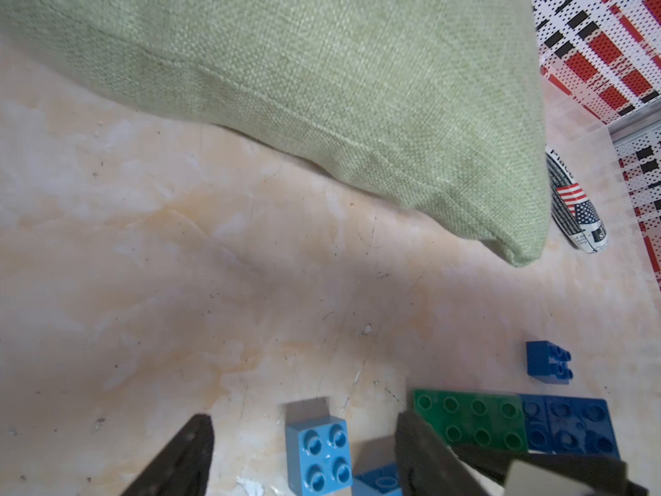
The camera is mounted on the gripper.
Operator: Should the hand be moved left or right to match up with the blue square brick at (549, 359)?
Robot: right
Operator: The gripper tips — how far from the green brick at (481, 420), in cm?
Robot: 15 centimeters
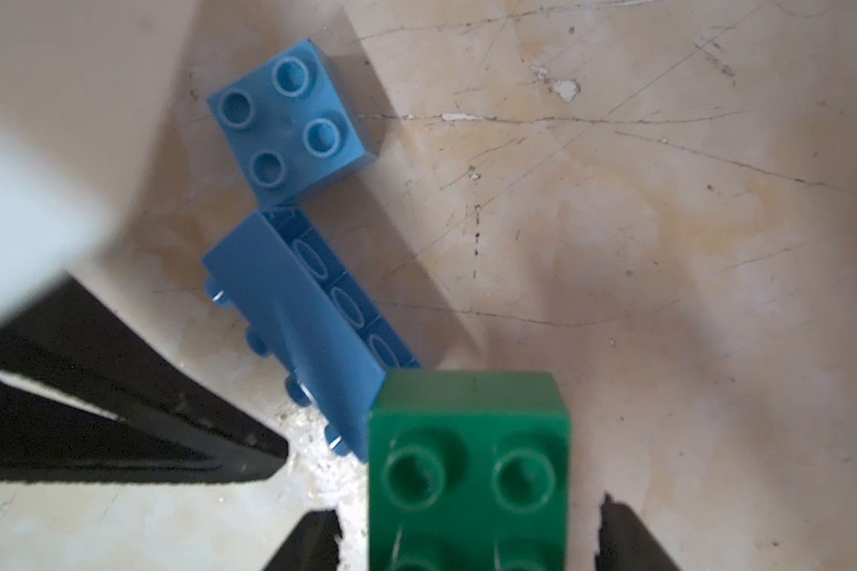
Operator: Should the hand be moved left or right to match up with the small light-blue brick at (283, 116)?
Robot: left
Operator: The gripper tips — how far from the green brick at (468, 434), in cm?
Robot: 3 centimeters
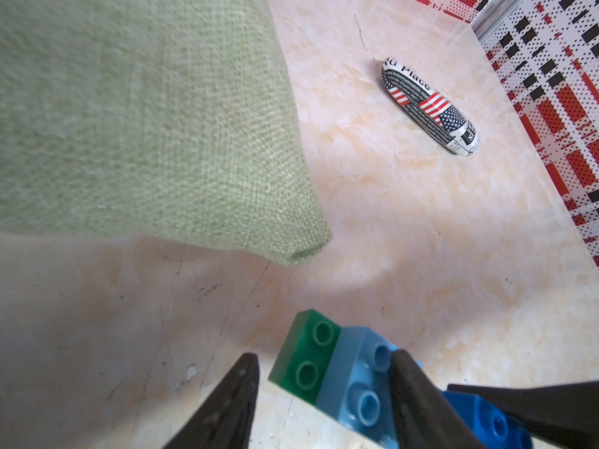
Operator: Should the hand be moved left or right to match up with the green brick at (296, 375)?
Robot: left
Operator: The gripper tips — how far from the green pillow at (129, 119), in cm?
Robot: 10 centimeters
